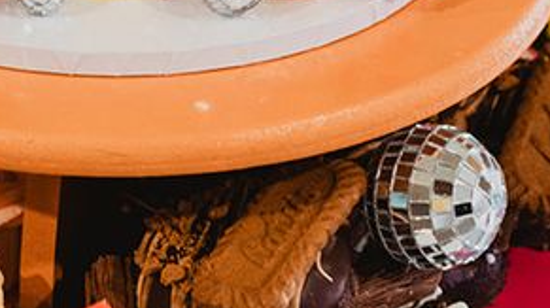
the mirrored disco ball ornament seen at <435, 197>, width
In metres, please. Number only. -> 0.041
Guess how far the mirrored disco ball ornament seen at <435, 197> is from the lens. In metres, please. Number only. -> 0.736
